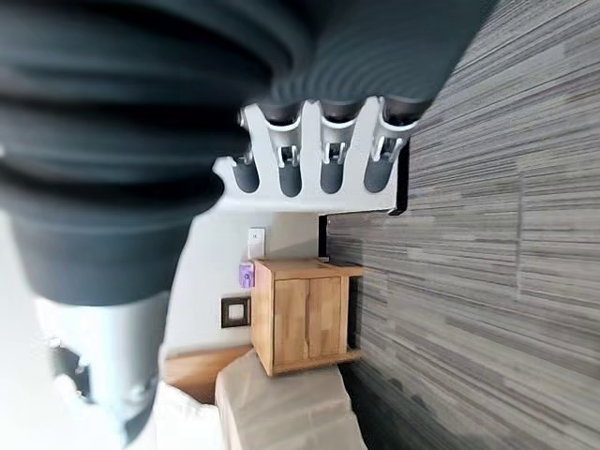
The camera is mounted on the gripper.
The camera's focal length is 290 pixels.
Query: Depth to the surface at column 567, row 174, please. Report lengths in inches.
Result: 21.4 in
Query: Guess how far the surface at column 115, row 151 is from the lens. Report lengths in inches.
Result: 2.1 in
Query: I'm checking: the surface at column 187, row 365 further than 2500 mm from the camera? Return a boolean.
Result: false
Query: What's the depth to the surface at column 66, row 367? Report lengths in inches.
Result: 3.3 in
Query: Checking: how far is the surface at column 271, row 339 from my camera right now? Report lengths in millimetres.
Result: 1083 mm
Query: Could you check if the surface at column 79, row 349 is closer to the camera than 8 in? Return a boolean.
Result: true
